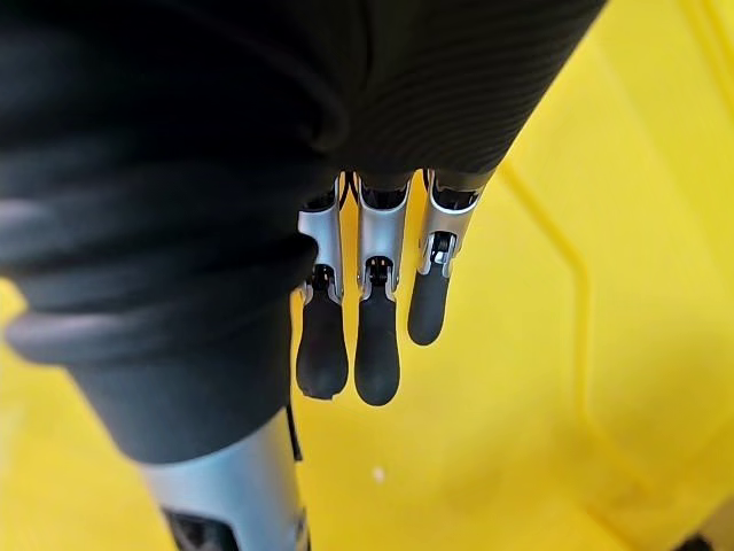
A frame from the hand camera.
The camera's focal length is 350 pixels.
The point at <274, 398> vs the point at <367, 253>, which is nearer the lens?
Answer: The point at <274, 398>
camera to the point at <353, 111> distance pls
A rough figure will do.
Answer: 6cm
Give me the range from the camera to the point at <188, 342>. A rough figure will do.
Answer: 5cm
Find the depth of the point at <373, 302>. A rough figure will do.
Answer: 13cm
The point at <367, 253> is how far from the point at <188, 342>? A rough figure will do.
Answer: 8cm
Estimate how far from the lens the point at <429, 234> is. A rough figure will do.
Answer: 12cm
